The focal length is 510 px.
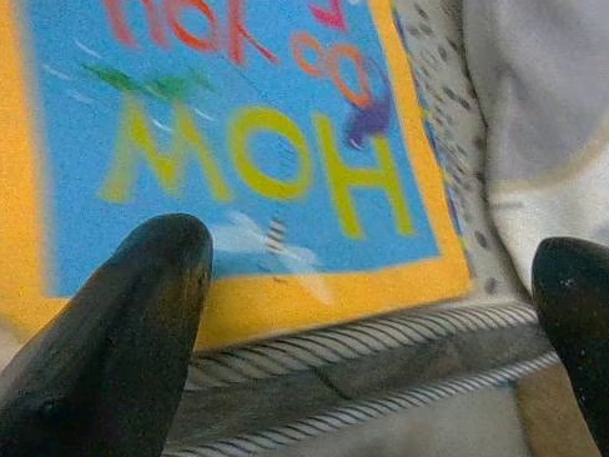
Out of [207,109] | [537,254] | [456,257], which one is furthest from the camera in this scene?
[456,257]

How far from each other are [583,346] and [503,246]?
0.453 feet

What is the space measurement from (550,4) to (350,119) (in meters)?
0.105

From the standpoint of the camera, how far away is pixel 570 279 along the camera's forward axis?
0.087 m

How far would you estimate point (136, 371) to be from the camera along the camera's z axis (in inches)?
2.79

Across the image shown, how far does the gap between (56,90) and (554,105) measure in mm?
179

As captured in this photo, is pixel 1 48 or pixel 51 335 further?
pixel 1 48

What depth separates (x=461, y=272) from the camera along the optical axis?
18.9 cm

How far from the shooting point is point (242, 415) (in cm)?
14.4

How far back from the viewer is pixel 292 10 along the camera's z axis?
0.568 feet

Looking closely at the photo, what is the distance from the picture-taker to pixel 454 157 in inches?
8.31

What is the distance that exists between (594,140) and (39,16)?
0.187 meters

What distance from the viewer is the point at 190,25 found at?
0.147 metres

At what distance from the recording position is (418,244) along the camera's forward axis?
7.02 inches

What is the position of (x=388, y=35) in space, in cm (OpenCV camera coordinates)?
(3.5, -8.0, 20.7)

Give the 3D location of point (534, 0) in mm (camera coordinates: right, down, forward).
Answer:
(97, -97, 206)

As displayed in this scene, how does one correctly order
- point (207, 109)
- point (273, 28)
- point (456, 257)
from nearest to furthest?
point (207, 109)
point (273, 28)
point (456, 257)

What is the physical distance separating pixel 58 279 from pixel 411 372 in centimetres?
12.2

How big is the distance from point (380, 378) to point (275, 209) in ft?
0.234

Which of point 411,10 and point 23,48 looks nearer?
point 23,48

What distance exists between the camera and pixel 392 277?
0.543ft

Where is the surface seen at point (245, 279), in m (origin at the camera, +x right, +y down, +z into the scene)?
(-0.015, 0.013, 0.135)

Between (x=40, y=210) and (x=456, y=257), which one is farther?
(x=456, y=257)
